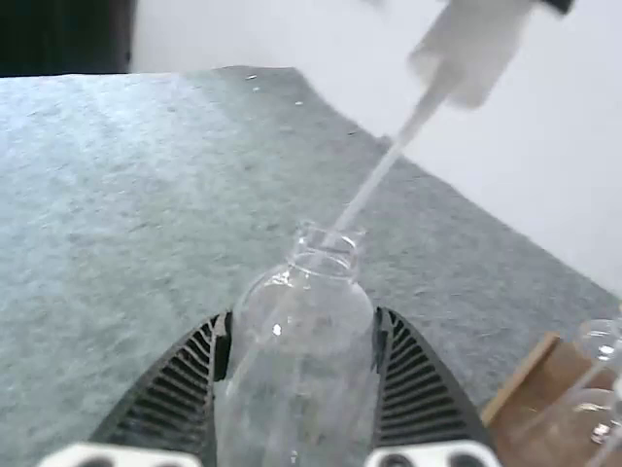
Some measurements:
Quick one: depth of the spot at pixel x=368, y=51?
Around 0.63 m.
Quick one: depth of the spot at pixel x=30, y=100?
Around 0.45 m.
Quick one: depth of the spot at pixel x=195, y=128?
Around 0.47 m.
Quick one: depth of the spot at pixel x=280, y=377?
Around 0.13 m.
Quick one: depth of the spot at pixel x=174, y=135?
Around 0.45 m.
